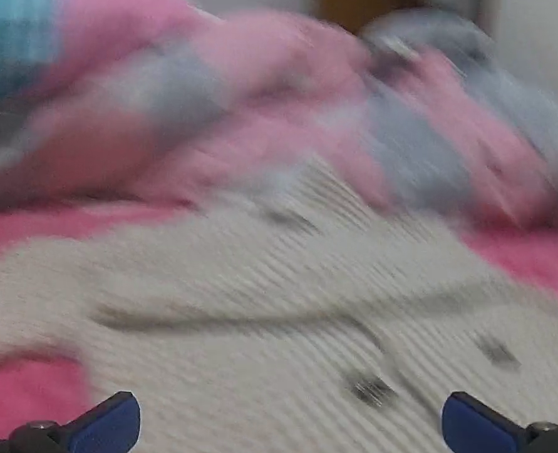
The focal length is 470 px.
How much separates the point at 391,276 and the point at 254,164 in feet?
0.935

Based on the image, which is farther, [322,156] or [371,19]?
[371,19]

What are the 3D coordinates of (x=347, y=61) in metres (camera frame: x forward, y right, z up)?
(0.895, 0.136, 0.336)

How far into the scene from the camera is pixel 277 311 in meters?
0.349

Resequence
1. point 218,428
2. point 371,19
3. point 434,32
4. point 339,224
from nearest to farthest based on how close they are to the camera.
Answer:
1. point 218,428
2. point 339,224
3. point 434,32
4. point 371,19

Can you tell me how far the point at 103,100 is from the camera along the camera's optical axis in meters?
0.558

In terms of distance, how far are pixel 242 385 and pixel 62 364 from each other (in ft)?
0.398

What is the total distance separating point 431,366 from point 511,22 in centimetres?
208.5

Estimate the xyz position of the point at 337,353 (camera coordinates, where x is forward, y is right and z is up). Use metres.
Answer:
(0.318, 0.041, -0.089)

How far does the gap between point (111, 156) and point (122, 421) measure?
52.8cm

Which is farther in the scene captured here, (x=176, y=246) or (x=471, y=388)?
(x=176, y=246)

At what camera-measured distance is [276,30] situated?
0.800 m

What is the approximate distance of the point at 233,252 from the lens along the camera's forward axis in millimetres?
444

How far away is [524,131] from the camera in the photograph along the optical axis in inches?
29.28

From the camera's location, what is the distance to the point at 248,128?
68.3 cm

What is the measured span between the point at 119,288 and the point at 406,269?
0.276m

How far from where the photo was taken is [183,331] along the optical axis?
319 mm

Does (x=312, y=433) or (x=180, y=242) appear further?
(x=180, y=242)

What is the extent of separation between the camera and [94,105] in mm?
549

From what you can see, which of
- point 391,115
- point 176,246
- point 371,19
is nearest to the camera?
point 176,246

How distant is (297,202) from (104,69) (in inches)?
12.46

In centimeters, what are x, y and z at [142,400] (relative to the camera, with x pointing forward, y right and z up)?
(24.4, -7.9, -9.7)

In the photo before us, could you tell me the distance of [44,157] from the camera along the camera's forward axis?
1.722 feet
